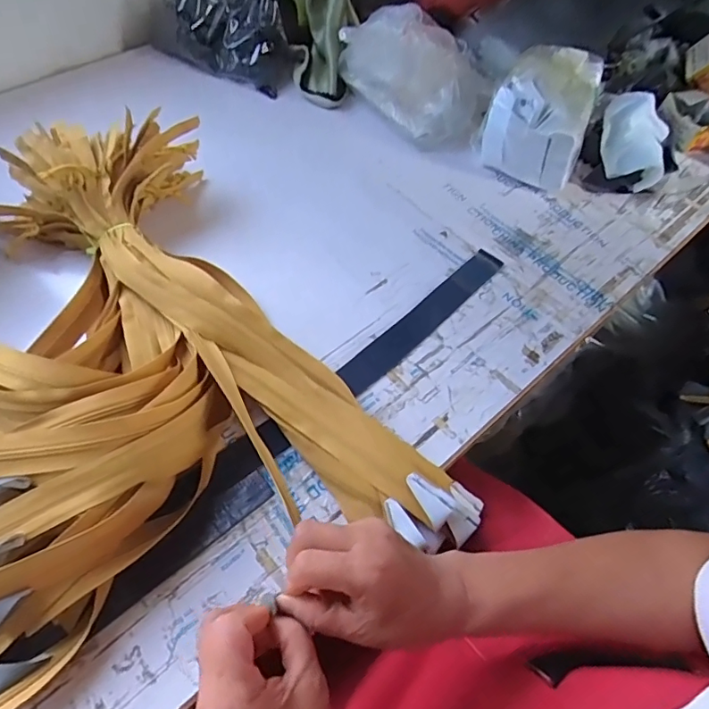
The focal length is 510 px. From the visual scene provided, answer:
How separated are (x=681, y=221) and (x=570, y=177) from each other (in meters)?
0.166

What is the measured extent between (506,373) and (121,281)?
437mm

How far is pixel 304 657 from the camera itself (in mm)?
313

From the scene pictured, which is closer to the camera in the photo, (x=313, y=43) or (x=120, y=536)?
(x=120, y=536)

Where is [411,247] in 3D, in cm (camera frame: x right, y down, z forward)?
(7.5, -14.2, 67.5)

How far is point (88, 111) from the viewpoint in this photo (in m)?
0.815

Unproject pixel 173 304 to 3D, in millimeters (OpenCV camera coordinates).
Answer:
(-187, -52, 525)

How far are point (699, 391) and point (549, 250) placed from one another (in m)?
0.317

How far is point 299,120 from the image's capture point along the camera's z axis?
79.7cm

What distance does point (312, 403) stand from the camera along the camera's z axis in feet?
1.690

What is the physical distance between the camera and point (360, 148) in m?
0.771

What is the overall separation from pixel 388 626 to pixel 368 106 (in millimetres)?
747

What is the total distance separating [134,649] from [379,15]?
844 millimetres

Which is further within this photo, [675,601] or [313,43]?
[313,43]

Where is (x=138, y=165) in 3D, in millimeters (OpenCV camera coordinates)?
(-262, -230, 617)

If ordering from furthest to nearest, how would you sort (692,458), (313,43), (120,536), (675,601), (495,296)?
1. (313,43)
2. (692,458)
3. (495,296)
4. (120,536)
5. (675,601)

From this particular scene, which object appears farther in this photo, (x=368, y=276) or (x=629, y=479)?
(x=629, y=479)

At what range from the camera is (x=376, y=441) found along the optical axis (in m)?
0.498

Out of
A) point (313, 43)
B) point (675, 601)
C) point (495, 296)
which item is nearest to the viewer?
point (675, 601)

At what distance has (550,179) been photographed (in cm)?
71.5

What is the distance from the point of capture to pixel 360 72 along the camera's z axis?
781 mm

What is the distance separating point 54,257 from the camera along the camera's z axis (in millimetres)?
635

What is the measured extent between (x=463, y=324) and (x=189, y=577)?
394 mm
